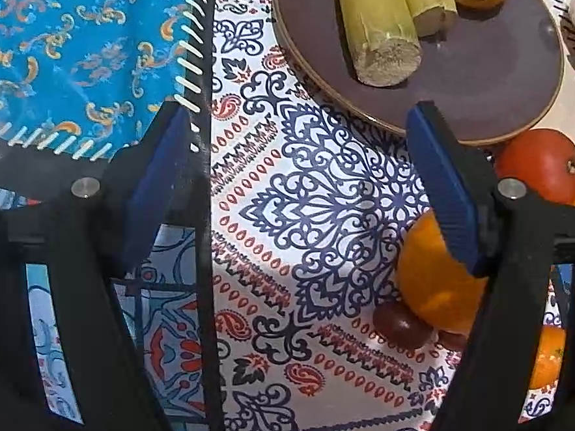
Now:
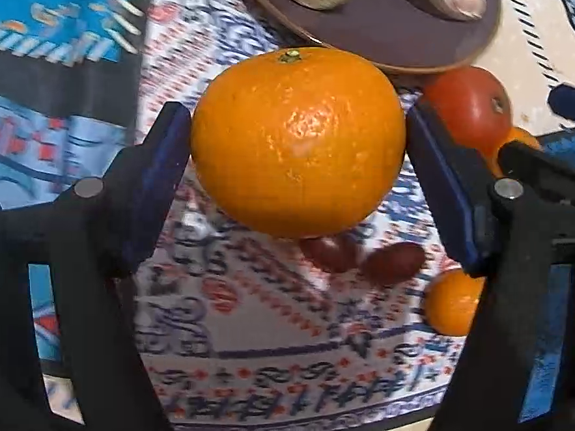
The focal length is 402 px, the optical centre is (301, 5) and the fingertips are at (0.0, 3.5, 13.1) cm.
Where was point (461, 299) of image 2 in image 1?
[551, 356]
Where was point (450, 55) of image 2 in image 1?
[519, 118]
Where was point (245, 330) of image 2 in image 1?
[329, 408]
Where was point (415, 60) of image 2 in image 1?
[485, 130]
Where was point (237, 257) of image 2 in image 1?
[319, 343]
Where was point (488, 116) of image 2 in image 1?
[563, 180]
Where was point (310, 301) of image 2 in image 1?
[391, 375]
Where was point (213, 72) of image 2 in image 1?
[283, 166]
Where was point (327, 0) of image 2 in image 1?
[393, 77]
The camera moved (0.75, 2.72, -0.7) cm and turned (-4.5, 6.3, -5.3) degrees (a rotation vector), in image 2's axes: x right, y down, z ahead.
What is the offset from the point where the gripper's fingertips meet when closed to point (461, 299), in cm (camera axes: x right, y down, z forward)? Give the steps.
In image 1: (551, 356)
Lens distortion: too large to triangulate
Estimated depth ≈ 12.3 cm
Right of the camera ≈ 6.7 cm
Down from the camera ≈ 12.2 cm
Offset = (right, down, depth) − fingertips = (6.7, 12.2, 12.3) − (0.0, 3.5, 13.1) = (6.7, 8.7, -0.8) cm
Between the fingers? no
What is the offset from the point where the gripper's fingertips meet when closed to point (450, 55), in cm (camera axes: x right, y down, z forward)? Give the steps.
In image 1: (519, 118)
Lens distortion: too large to triangulate
Estimated depth ≈ 21.6 cm
Right of the camera ≈ 8.5 cm
Down from the camera ≈ 2.8 cm
Offset = (right, down, depth) − fingertips = (8.5, 2.8, 21.6) − (0.0, 3.5, 13.1) = (8.5, -0.7, 8.5) cm
Between the fingers? no
